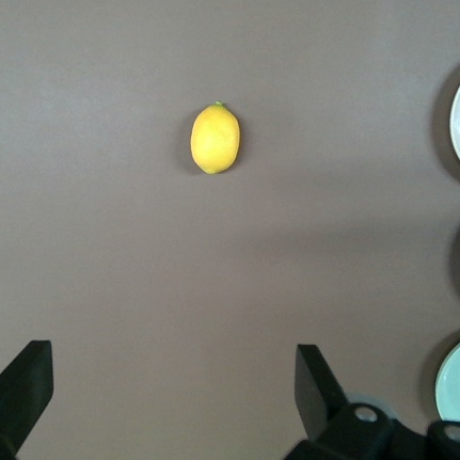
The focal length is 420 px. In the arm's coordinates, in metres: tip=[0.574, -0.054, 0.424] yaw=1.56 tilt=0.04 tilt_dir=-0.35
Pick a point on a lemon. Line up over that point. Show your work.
Lemon: pixel (217, 140)
Where the gripper would land: (197, 215)
Gap right in the picture ≈ 0.028 m
Gap up in the picture ≈ 0.102 m
Picture right, in the arm's axes = (cos(yaw), sin(yaw)) = (cos(1.56), sin(1.56)) = (0.011, 1.000)
Picture up, in the arm's axes = (-sin(yaw), cos(yaw)) = (-1.000, 0.011)
Move = gap right × picture right + gap up × picture up = 0.028 × (0.011, 1.000) + 0.102 × (-1.000, 0.011) = (-0.102, 0.029) m
New position = tip + move = (0.574, -0.054) + (-0.102, 0.029) = (0.472, -0.025) m
Length of the move = √((-0.102)² + 0.029²) = 0.106 m
Lined up already (within 0.02 m)? 0.106 ≥ 0.02, so no
